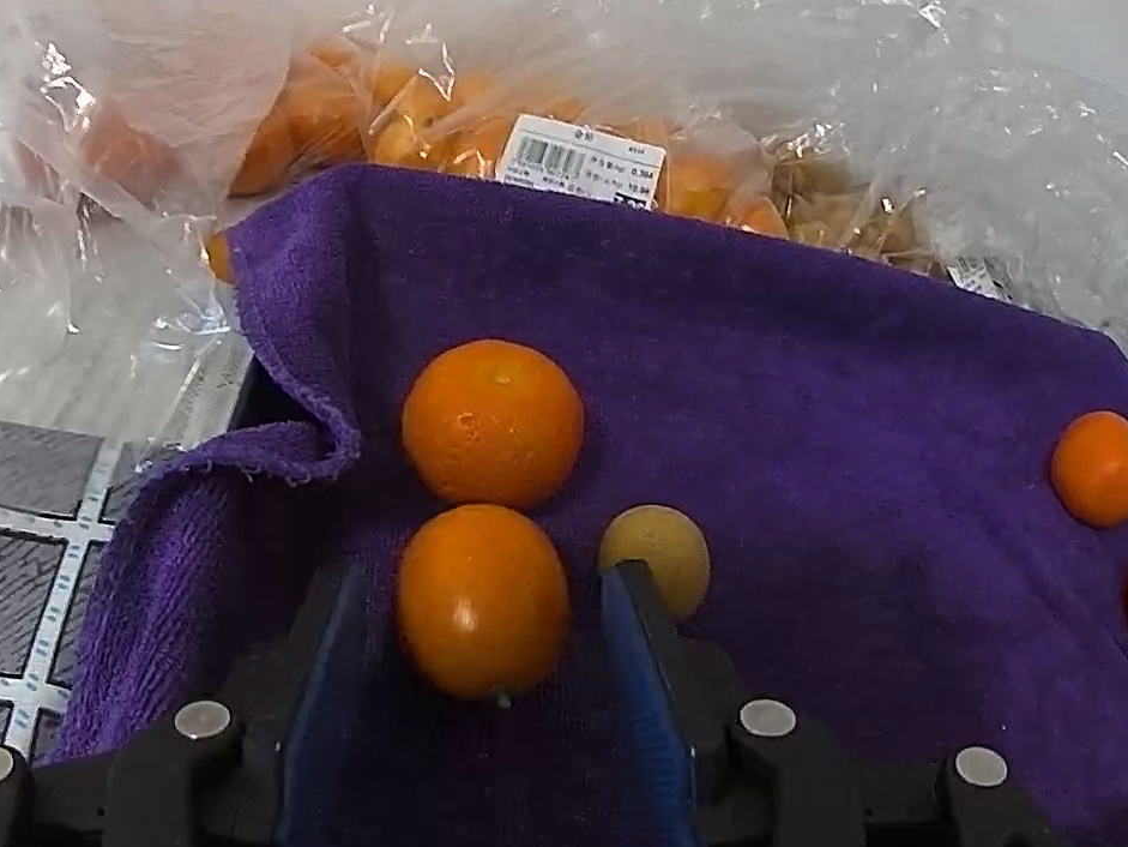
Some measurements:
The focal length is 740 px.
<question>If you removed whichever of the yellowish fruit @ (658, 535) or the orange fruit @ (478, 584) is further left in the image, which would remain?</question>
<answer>The yellowish fruit</answer>
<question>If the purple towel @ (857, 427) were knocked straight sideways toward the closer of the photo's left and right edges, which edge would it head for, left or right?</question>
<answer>Right</answer>
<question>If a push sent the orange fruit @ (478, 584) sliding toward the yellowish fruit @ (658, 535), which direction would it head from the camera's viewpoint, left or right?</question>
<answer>Right</answer>
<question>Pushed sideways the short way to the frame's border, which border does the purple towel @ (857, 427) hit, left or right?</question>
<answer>Right</answer>
